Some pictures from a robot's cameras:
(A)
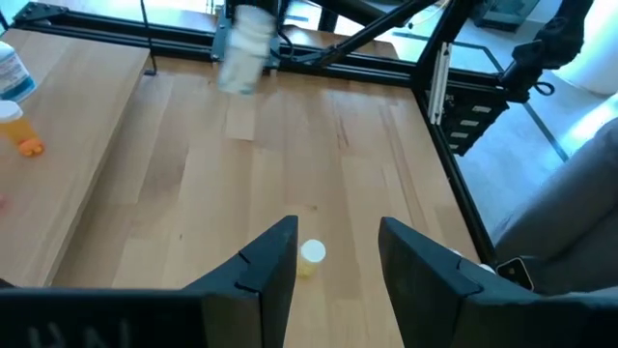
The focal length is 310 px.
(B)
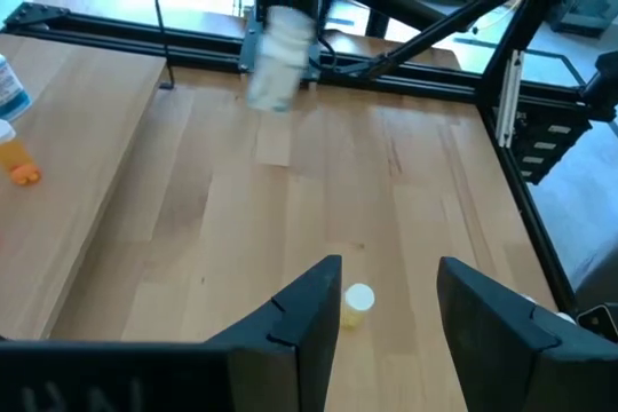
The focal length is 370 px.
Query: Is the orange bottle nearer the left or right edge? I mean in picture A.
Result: left
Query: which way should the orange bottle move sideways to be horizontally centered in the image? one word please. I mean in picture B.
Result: right
